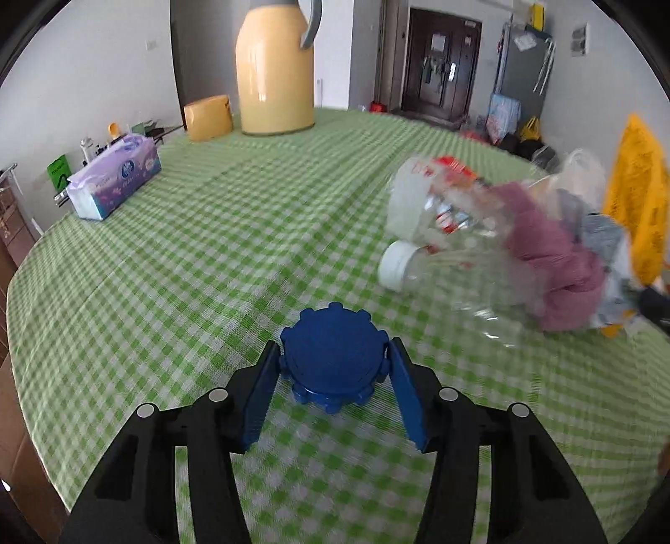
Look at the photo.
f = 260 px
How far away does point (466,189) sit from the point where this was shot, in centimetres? 14.0 centimetres
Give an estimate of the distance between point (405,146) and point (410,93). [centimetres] 460.0 centimetres
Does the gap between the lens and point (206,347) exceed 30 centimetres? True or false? false
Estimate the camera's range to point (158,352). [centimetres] 12.3 centimetres
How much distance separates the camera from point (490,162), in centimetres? 33.7 centimetres
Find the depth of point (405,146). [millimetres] 334 millimetres
